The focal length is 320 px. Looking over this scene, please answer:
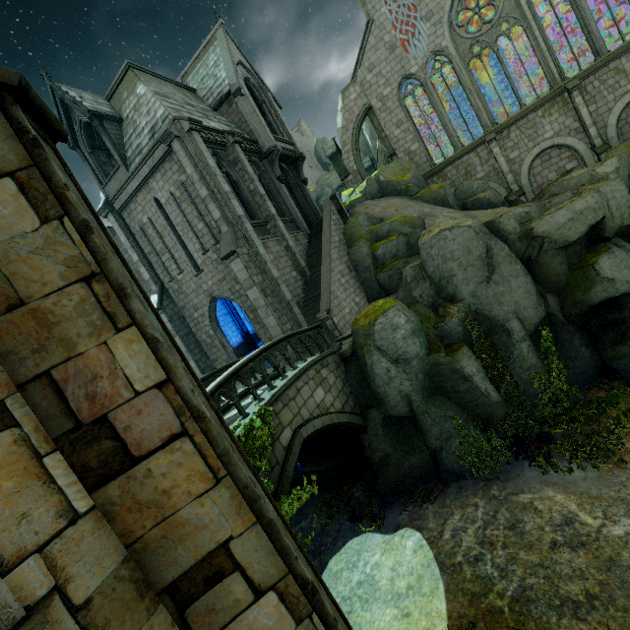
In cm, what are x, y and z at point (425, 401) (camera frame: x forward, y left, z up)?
(1146, -403, -313)

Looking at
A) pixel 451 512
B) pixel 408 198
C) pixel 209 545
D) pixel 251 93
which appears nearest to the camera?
pixel 209 545

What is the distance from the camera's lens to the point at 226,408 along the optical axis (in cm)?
1108

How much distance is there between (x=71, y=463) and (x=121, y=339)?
914mm

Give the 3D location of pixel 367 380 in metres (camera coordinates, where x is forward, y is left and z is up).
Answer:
(11.70, -1.96, -2.43)

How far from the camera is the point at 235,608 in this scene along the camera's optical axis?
2.44 meters

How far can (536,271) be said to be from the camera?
12070 millimetres

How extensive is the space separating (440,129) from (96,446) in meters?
65.2

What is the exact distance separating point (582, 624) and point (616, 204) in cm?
1325

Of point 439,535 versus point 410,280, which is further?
point 410,280

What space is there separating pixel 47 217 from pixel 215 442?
2042mm

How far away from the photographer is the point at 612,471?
9188mm

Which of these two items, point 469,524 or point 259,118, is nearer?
point 469,524

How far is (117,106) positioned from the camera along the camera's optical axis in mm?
18484

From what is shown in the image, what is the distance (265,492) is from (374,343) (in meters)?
8.95

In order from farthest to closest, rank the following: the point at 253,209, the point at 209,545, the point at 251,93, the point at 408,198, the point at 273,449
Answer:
the point at 251,93, the point at 408,198, the point at 253,209, the point at 273,449, the point at 209,545

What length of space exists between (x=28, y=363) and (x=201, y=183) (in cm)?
1477

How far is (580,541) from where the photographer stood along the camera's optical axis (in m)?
7.87

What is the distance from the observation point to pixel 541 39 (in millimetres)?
20094

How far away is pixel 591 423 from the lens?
35.4 feet

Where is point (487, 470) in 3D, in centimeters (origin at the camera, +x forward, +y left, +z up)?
(1109, -608, -546)

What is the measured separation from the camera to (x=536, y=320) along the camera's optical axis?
11.8 meters

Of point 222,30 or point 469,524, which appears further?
point 222,30
